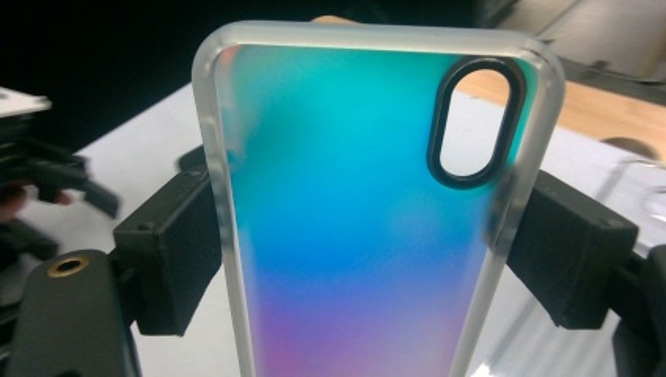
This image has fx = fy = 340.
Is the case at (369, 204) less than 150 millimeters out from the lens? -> Yes
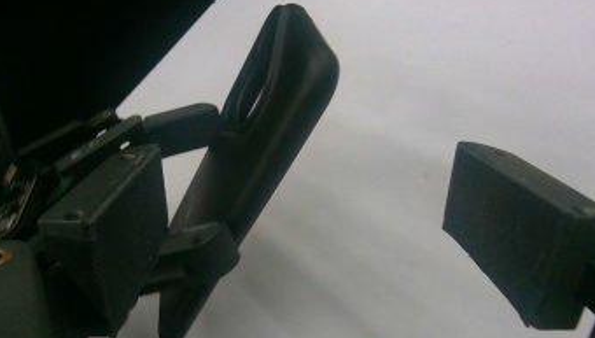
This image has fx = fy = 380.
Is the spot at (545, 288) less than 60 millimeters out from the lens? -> No
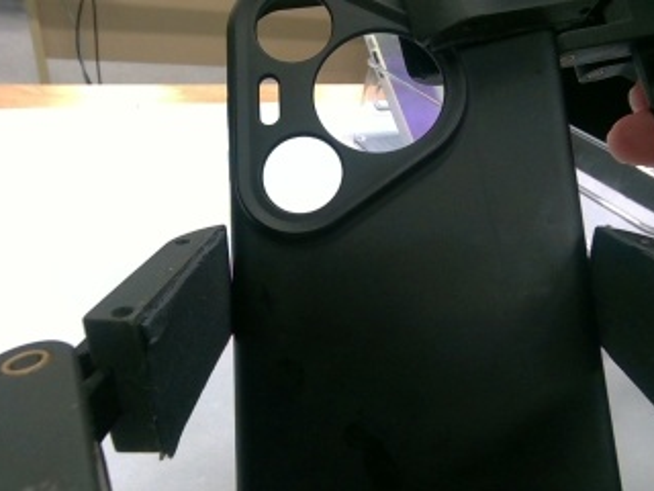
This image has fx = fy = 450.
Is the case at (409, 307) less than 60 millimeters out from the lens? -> No
